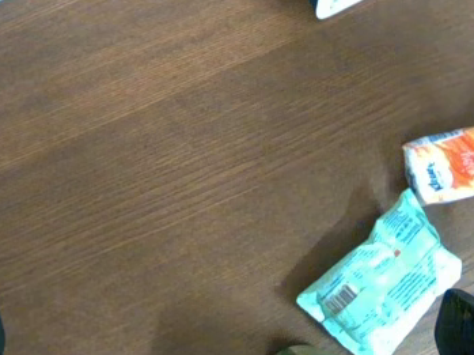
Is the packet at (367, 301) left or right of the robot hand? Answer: right
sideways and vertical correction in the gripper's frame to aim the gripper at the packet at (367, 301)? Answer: 11.2 centimetres to the right and 17.3 centimetres down
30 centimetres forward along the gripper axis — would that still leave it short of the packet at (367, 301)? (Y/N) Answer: N
